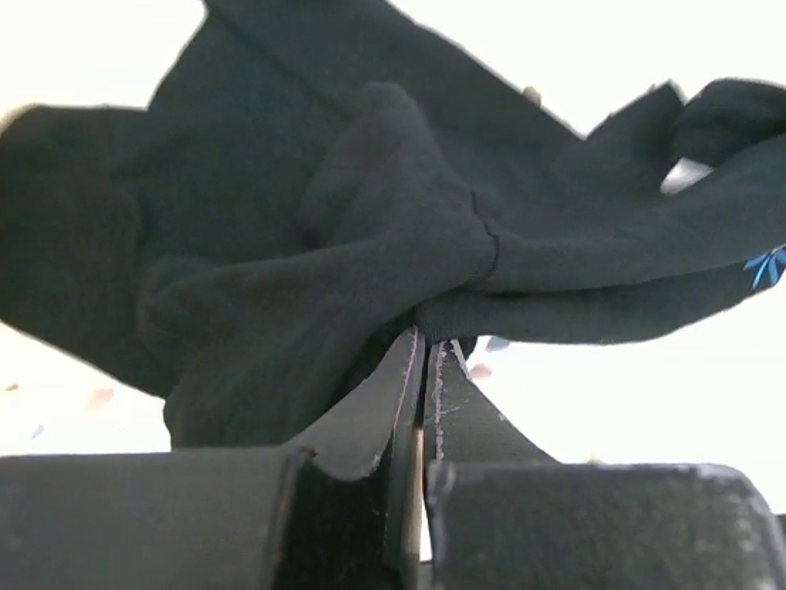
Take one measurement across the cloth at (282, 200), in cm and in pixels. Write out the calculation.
True size: about 41.5 cm
Edge pixels: (26, 112), (667, 332)
Apparent size = sqrt((667 - 26)^2 + (332 - 112)^2) = 678 px
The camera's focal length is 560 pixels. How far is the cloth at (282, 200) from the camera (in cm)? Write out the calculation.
Depth = focal length * true size / apparent size = 560 * 41.5 / 678 = 34.3 cm
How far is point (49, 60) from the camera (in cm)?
32.7
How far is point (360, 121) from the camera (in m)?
0.348
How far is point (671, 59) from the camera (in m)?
0.459
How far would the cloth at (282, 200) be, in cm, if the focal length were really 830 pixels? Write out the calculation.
Depth = focal length * true size / apparent size = 830 * 41.5 / 678 = 50.8 cm
